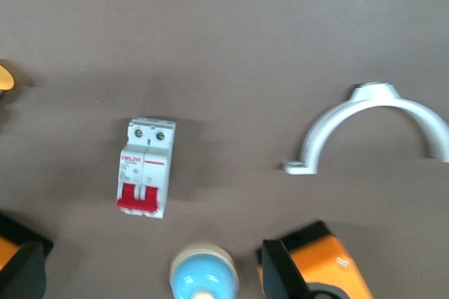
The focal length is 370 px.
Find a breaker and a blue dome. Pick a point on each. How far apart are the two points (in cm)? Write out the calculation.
Breaker: pixel (148, 166), depth ~ 28.3 cm
Blue dome: pixel (204, 279), depth ~ 32.5 cm
Gap across the image ~ 11.6 cm
Depth gap = 32.5 - 28.3 = 4.2 cm
Total distance = sqrt(gap across the image**2 + depth gap**2) = sqrt(11.6**2 + 4.2**2) = 12.3 cm
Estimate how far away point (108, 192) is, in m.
0.357
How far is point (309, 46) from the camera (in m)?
0.319
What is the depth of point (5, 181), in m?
0.363
